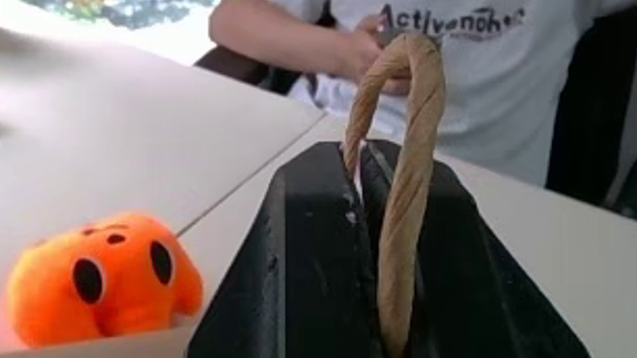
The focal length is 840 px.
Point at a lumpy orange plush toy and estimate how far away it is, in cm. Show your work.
Pixel: (113, 277)
Opposite edges: (8, 292), (191, 264)
Size in pixels = √((191 - 8)² + (292 - 264)²) = 185 px
True size ≈ 8.5 cm
Distance = focal length · true size / size in pixels = 840 · 8.5 / 185 = 38.6 cm
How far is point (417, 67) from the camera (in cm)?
7.9
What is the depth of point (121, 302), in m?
0.370
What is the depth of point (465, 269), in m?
0.068
